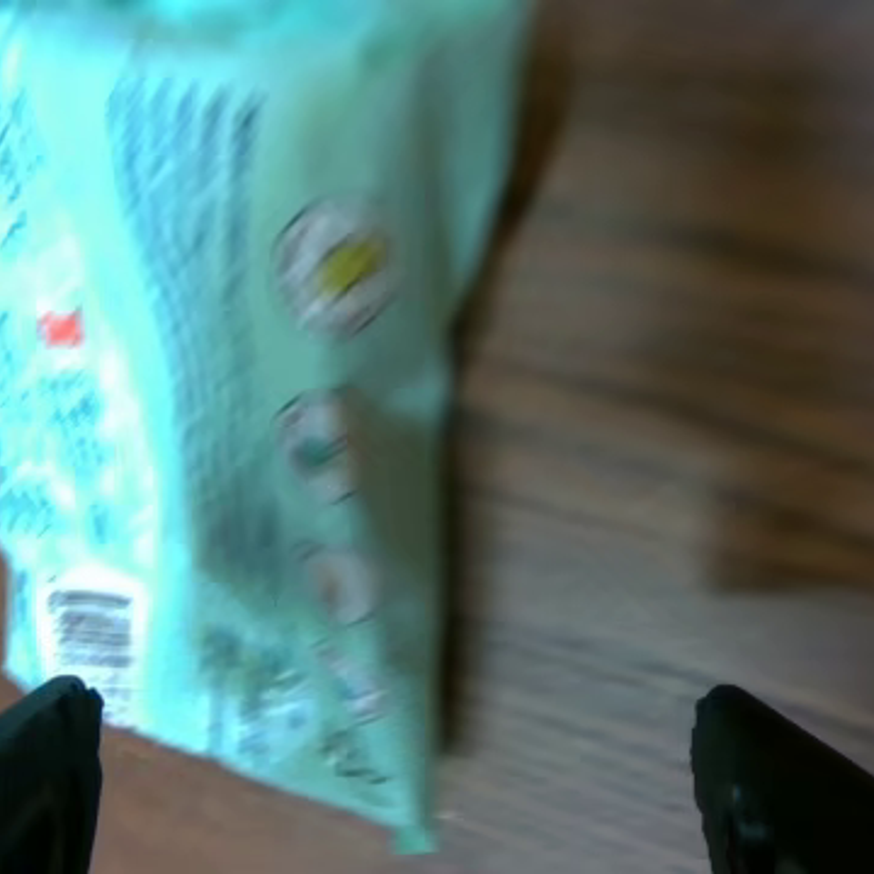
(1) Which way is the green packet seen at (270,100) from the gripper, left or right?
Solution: left
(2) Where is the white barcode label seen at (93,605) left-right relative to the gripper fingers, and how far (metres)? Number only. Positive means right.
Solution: -0.051
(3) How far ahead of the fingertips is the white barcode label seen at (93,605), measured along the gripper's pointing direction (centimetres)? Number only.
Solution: 2.8
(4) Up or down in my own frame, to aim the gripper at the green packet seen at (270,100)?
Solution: up
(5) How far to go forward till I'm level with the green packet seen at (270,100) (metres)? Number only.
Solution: 0.019
